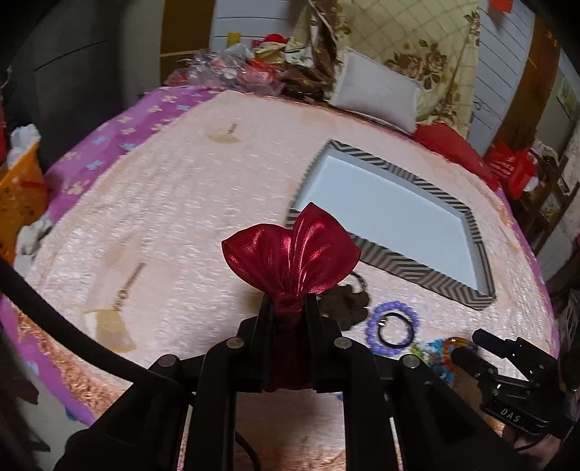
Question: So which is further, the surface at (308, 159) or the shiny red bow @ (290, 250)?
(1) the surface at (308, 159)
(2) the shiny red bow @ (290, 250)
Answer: (1) the surface at (308, 159)

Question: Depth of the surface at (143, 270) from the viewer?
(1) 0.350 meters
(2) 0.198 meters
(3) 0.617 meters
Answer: (2) 0.198 meters

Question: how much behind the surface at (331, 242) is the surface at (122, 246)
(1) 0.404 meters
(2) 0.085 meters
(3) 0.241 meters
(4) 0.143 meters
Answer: (2) 0.085 meters

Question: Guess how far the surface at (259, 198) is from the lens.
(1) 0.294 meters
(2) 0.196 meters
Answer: (1) 0.294 meters

